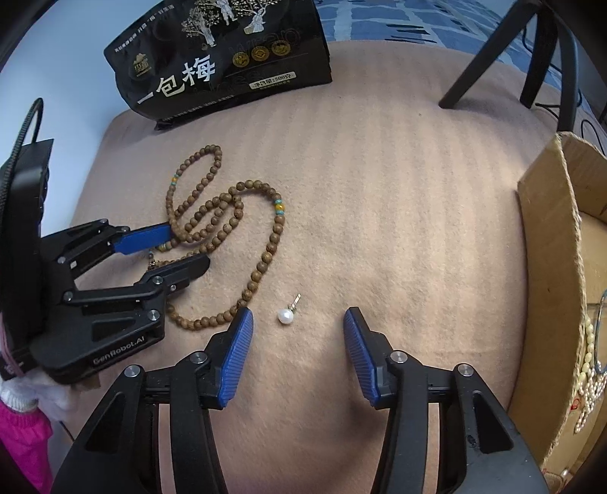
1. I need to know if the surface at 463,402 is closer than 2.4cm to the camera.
no
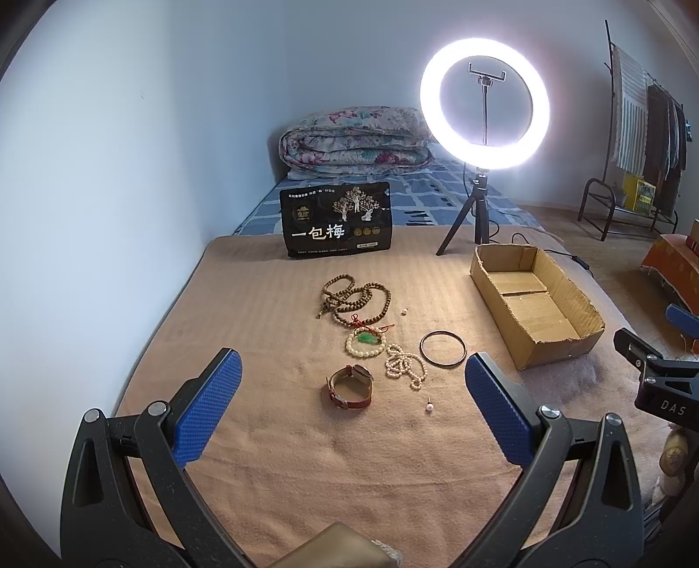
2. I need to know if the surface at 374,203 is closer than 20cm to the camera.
no
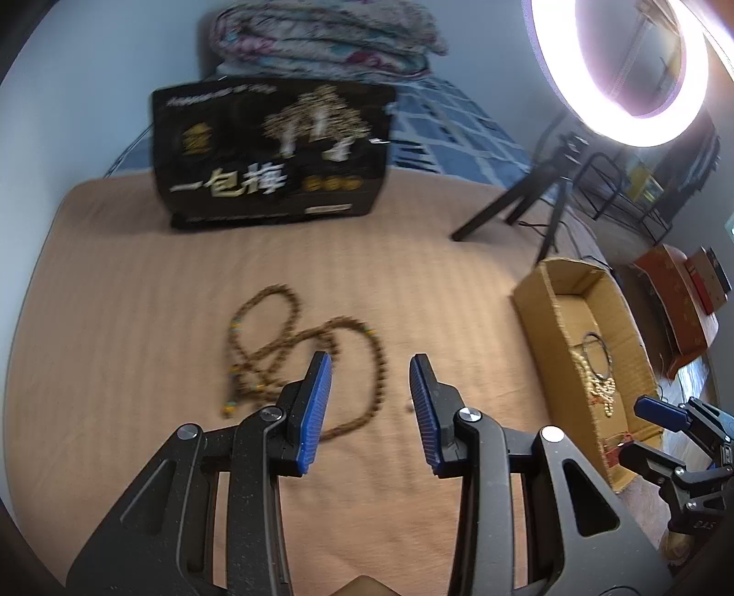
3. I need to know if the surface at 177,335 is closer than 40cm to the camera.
yes
